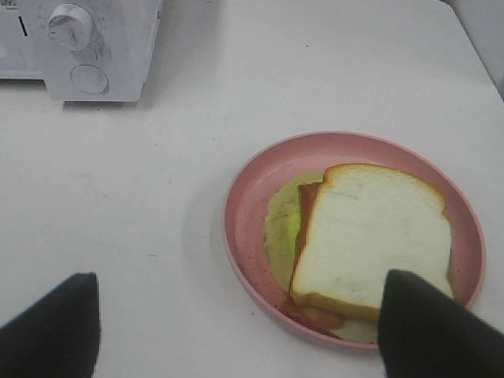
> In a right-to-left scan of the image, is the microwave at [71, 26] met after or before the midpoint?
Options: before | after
after
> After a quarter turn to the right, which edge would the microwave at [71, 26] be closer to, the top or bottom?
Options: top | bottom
top
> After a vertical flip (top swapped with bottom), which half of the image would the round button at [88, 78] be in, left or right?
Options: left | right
left
